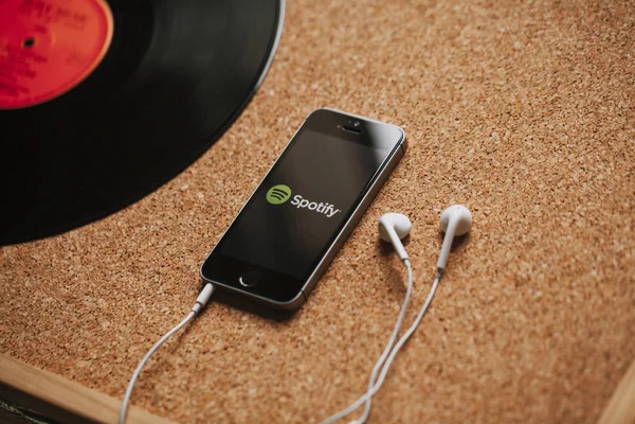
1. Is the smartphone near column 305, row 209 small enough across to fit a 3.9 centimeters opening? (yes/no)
No.
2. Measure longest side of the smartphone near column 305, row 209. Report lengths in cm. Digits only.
11.8
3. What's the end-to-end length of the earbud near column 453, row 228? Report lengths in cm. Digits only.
3.6
